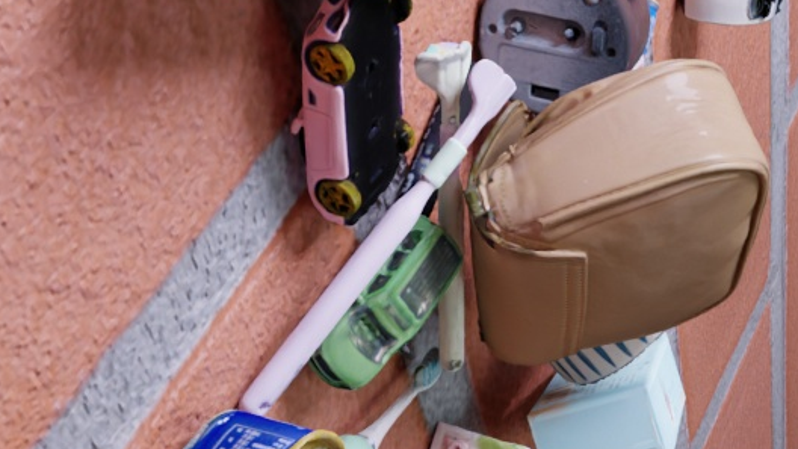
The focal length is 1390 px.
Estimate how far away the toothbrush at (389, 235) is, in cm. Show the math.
Edge pixels: (501, 67), (243, 410)
Actual span across the view ~ 18.9 cm
Span in the image = sqrt((501 - 243)**2 + (410 - 67)**2) = 429 px
Depth = focal length * actual span / span in the image = 1390 * 18.9 / 429 = 61.2 cm
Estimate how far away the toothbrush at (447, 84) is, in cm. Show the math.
Edge pixels: (445, 42), (445, 372)
Actual span across the view ~ 16.0 cm
Span in the image = 372 - 42 = 330 px
Depth = focal length * actual span / span in the image = 1390 * 16.0 / 330 = 67.4 cm
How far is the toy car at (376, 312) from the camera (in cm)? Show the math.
Edge pixels: (447, 237), (331, 386)
Actual span across the view ~ 8.7 cm
Span in the image = sqrt((447 - 331)**2 + (386 - 237)**2) = 189 px
Depth = focal length * actual span / span in the image = 1390 * 8.7 / 189 = 64.0 cm
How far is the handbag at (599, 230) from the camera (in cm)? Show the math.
Edge pixels: (616, 74), (616, 342)
Actual span across the view ~ 13.5 cm
Span in the image = 342 - 74 = 268 px
Depth = focal length * actual span / span in the image = 1390 * 13.5 / 268 = 70.0 cm
